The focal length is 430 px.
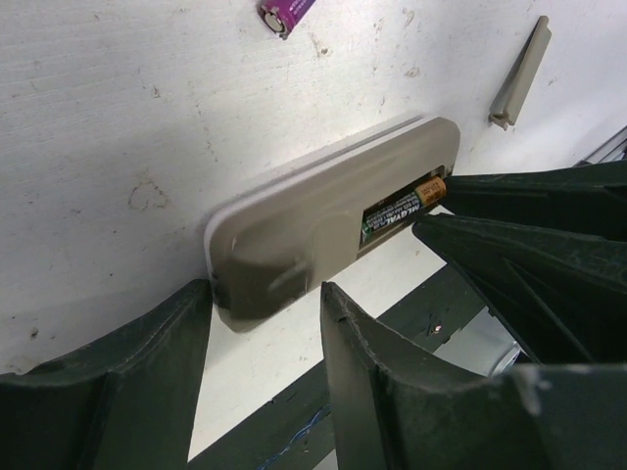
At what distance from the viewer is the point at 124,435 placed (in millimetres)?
66

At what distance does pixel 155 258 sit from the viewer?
0.13 m

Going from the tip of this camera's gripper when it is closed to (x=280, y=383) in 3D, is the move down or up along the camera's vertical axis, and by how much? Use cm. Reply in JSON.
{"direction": "down", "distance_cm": 6.1}

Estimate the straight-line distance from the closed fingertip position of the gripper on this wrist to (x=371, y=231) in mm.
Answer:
52

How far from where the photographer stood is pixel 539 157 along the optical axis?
0.36 metres

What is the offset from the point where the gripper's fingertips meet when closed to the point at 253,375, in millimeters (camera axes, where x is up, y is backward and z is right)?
(-49, -55, -12)

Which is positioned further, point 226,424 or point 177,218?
point 226,424

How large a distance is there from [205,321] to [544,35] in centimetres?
24.3

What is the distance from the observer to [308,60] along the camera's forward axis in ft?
0.45

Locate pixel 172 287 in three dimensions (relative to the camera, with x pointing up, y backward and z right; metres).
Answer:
(-0.018, -0.139, -0.047)

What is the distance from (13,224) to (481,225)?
0.15 m

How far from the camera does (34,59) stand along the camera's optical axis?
0.08 meters

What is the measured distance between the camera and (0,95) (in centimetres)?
8.1

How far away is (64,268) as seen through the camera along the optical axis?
0.352 feet

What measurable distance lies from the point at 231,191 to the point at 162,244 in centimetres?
2.8

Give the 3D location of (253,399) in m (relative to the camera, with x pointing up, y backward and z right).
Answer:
(-0.084, -0.214, -0.031)

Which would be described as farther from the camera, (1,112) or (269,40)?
(269,40)

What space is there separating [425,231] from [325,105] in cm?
6.7

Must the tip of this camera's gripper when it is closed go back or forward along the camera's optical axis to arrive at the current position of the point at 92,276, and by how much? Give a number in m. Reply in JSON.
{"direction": "back", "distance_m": 0.033}

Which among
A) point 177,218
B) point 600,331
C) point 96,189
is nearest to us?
point 96,189

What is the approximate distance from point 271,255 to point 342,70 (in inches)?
2.71

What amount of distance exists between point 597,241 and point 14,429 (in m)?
0.16

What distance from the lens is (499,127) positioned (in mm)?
274

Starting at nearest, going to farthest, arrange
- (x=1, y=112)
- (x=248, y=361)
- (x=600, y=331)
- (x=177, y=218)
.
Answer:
(x=1, y=112) → (x=177, y=218) → (x=600, y=331) → (x=248, y=361)

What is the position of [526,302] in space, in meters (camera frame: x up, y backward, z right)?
(-0.026, -0.170, 0.082)

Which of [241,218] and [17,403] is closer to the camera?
[17,403]

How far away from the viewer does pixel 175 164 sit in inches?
4.64
